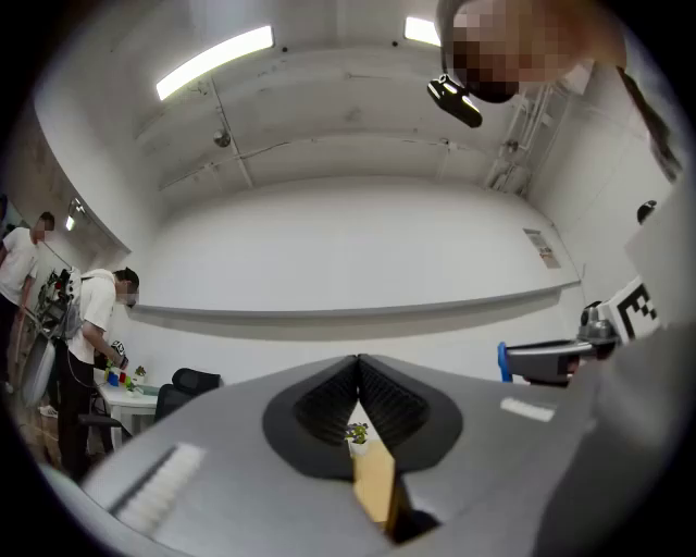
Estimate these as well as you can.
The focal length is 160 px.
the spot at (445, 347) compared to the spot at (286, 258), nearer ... The spot at (445, 347)
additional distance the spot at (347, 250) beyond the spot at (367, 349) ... 19.6 cm
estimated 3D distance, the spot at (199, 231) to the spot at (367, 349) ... 194.7 cm
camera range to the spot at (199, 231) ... 132.6 cm
